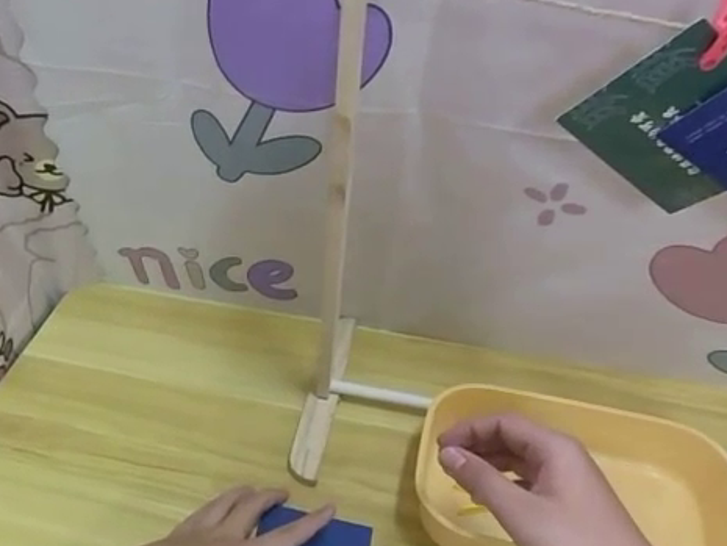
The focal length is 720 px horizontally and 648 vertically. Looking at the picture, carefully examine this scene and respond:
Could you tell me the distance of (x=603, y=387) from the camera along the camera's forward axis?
75.8 cm

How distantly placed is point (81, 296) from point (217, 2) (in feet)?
1.396

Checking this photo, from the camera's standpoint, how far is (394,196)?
0.661 meters

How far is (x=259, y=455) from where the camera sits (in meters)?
0.656

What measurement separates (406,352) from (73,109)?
0.426 meters

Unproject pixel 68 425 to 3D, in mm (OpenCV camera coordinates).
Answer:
(-286, 165, 669)

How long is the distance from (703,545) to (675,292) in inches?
9.13

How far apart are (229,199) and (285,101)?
5.71 inches

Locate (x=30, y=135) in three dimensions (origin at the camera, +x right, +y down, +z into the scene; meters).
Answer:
(-0.308, -0.142, 0.634)

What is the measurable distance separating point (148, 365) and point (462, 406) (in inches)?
12.34

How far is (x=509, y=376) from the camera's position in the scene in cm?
74.4

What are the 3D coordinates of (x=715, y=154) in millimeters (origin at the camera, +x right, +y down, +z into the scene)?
(216, -82, 493)

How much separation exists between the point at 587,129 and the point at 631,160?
4.6cm

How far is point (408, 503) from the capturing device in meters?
0.640

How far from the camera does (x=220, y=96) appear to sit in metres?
0.603

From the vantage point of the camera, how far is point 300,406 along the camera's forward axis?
699 mm

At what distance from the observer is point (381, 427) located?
2.297ft

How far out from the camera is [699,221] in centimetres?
62.0
